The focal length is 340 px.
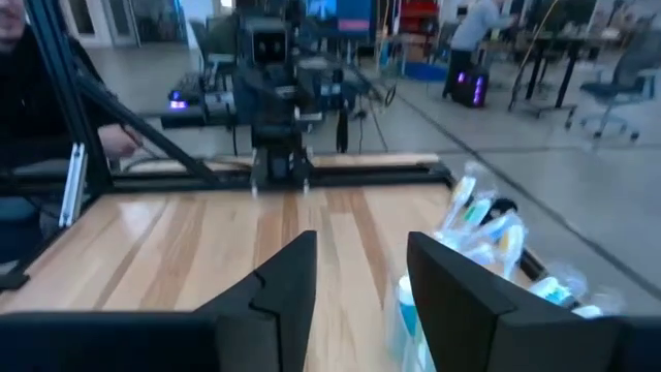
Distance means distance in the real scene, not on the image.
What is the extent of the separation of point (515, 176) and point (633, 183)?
95.8cm

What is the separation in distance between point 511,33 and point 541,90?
0.994 meters

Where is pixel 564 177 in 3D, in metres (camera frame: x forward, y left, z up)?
(2.853, -2.006, 0.084)

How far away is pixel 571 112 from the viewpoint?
4489mm

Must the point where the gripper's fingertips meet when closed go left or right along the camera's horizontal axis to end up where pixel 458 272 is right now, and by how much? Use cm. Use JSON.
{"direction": "right", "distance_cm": 1.8}

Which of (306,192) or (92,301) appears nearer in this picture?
(92,301)

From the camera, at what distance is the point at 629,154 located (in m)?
3.347

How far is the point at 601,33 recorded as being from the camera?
4243 millimetres

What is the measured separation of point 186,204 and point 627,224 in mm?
2769

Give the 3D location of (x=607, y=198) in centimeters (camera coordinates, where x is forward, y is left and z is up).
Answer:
(252.1, -210.4, -9.0)

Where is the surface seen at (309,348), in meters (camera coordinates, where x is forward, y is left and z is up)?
(0.378, 0.024, -0.183)

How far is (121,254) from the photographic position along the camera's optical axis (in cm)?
51.0

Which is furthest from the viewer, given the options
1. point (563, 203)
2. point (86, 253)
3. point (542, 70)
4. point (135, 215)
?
point (542, 70)

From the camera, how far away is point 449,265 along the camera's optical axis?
0.079 m

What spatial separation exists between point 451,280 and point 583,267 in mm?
2268

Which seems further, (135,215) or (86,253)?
(135,215)

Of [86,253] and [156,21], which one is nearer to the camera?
[86,253]

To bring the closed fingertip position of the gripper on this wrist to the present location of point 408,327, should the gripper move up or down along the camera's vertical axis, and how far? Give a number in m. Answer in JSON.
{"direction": "down", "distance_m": 0.119}

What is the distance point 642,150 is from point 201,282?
455.8cm

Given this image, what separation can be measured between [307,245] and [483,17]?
5.213 m

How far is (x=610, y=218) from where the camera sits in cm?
228.6

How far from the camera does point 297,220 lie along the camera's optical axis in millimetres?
608

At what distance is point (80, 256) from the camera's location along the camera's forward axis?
50.5 centimetres

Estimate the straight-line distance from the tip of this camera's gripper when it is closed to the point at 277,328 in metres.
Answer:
0.054

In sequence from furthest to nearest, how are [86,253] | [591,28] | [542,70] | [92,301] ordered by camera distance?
[542,70]
[591,28]
[86,253]
[92,301]

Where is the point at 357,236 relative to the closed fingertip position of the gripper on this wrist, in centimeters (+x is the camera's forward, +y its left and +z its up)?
(46.2, -3.6, -6.5)

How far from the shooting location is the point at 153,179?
2.320 feet
